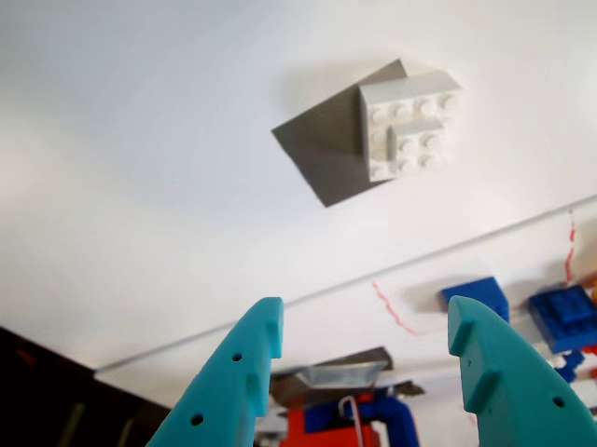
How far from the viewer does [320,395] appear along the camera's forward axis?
272 mm

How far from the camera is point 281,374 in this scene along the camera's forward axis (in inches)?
10.54

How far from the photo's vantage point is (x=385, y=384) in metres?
0.285

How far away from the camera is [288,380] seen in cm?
26.6
